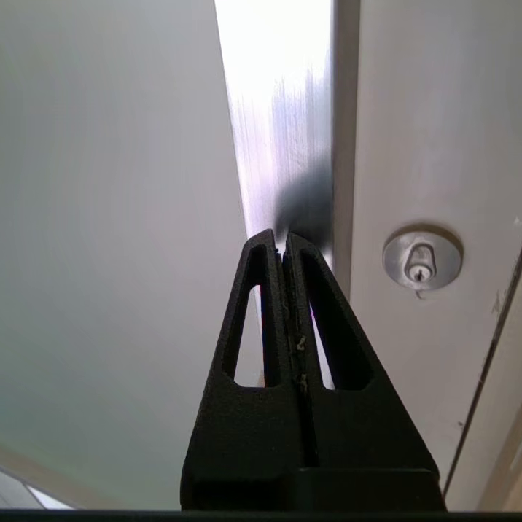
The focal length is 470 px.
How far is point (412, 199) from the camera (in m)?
0.283
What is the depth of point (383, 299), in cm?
33.5
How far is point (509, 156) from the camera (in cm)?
25.0
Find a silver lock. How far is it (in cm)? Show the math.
Position in the image: (421, 258)
Edge pixels: (383, 258), (461, 258)
Size in the image = 461 - 383 = 78 px
Physical size ≈ 4.8 cm
Depth = focal length * physical size / size in the image = 470 * 4.8 / 78 = 28.9 cm
